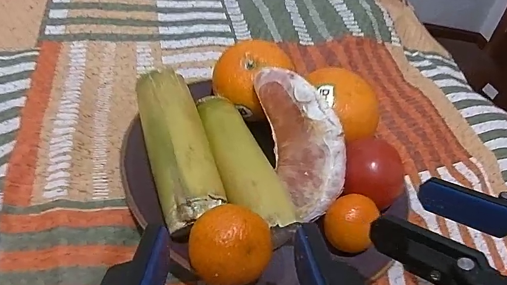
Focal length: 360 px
**Measuring sideways from the dark red fruit near [374, 164], which edge of the frame, right or left, could a ruler reach only in the longest distance?**
Left.

**Relative to the dark red fruit near [374, 164], is the camera's pointing error a leftward one?**
Yes.

